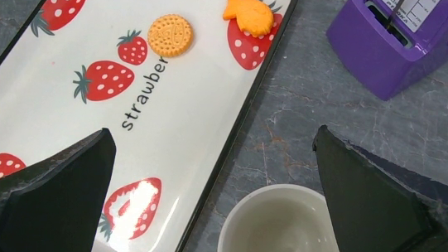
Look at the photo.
A curtain drawn across the picture starting from the left side would cover which first, the round cookie or the white cup?
the round cookie
Measuring each object's horizontal distance from the right edge of the image, which is farther, the round cookie or the white cup?
the round cookie
